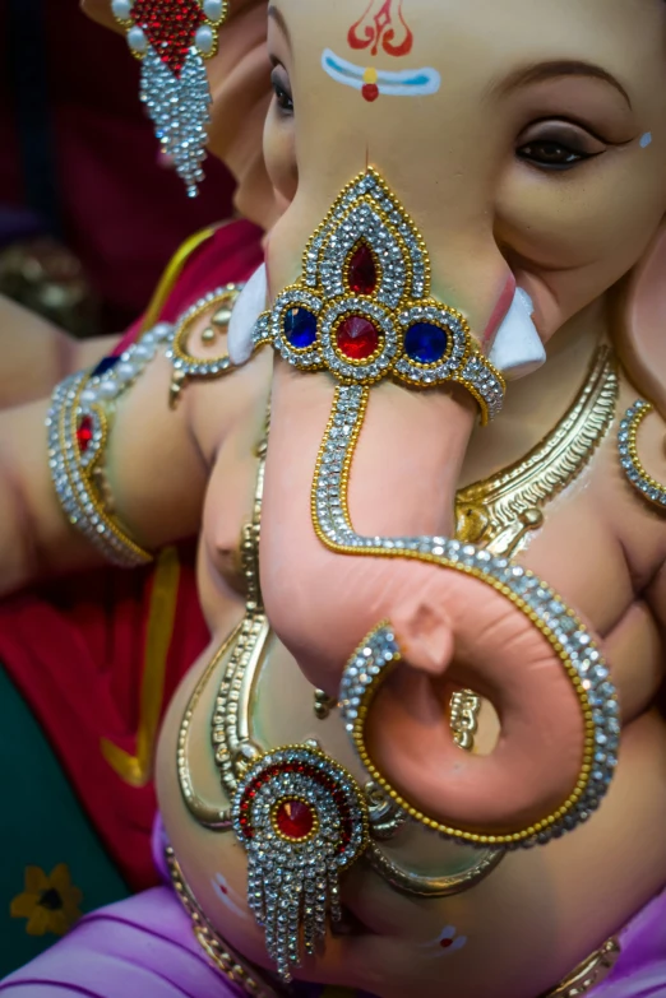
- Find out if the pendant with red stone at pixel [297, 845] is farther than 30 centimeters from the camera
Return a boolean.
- true
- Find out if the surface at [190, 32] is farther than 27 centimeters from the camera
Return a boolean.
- true
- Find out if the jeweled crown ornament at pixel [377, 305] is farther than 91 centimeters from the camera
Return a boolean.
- false
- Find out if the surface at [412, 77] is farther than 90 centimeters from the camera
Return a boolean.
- false
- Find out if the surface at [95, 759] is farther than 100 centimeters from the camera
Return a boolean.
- false
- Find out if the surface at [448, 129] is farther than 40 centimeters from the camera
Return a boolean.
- true
